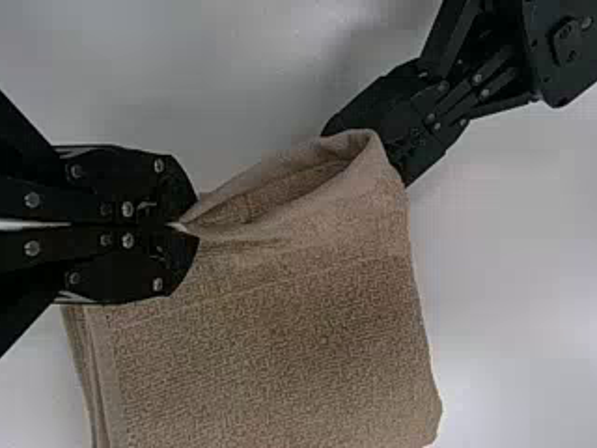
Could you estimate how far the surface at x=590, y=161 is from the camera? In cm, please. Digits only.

31.6

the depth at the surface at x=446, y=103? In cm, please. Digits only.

19.7

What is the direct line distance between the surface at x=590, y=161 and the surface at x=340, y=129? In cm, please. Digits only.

24.7

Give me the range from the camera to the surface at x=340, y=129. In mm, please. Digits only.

207

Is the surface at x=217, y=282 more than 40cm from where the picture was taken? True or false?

false

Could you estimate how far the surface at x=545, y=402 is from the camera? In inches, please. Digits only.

13.6

